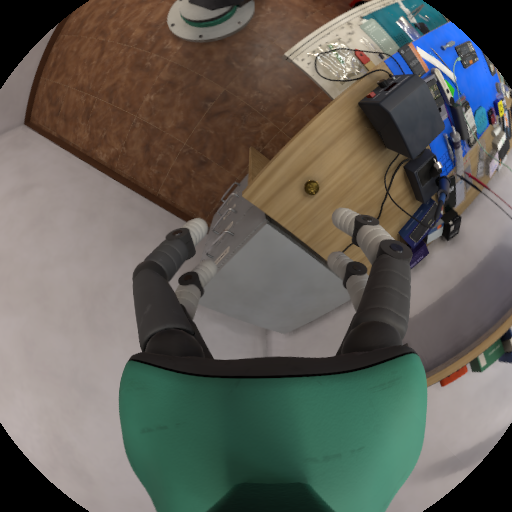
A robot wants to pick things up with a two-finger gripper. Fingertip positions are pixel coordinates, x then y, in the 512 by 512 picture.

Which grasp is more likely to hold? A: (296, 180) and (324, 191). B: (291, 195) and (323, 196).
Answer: A

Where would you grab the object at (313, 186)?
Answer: [[301, 192], [320, 179]]

